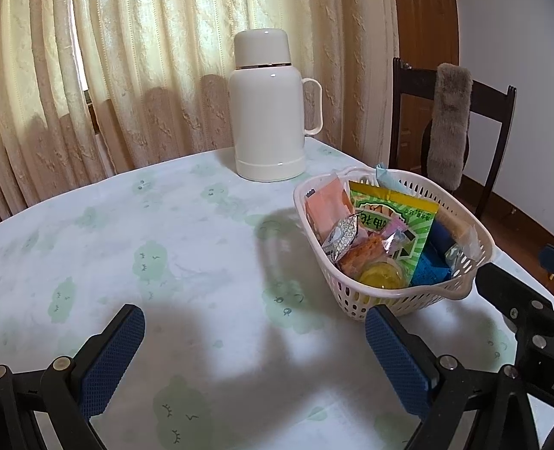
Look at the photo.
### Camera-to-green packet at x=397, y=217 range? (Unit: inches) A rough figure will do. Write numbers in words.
eight inches

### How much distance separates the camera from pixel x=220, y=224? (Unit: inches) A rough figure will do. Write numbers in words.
thirteen inches

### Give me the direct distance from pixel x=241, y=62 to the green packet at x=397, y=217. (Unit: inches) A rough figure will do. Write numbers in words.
twelve inches

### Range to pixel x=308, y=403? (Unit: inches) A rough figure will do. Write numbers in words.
six inches

